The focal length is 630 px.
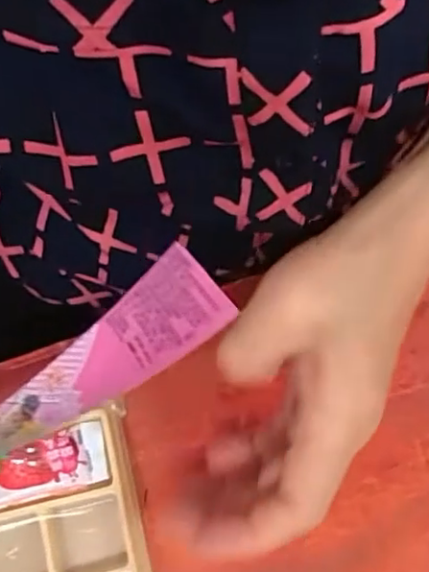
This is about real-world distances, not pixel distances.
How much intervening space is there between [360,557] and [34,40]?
0.782ft

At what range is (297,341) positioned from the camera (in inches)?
7.83

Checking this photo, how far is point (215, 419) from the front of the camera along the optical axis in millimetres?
283

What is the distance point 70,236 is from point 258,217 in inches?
4.66

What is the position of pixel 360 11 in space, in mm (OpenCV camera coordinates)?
(48, -87, 213)

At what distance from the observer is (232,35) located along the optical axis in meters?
0.22

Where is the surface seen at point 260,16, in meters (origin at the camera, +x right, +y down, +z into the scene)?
(0.015, -0.084, 0.210)

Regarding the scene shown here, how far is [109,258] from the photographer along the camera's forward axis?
1.158 ft

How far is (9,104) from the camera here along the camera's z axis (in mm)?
245

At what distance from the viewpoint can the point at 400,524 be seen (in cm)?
26.8

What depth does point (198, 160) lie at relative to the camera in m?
0.27

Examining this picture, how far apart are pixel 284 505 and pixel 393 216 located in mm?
104

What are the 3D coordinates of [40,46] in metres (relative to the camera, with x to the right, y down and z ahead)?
(-0.058, -0.079, 0.224)

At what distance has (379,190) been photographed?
22.5 cm

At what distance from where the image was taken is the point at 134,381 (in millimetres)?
179
